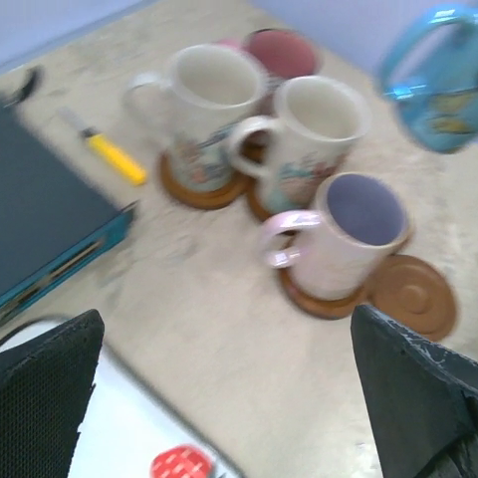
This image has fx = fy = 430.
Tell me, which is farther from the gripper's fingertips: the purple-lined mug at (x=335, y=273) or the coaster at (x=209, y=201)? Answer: The coaster.
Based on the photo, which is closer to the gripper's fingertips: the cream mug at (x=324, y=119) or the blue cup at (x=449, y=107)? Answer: The blue cup.
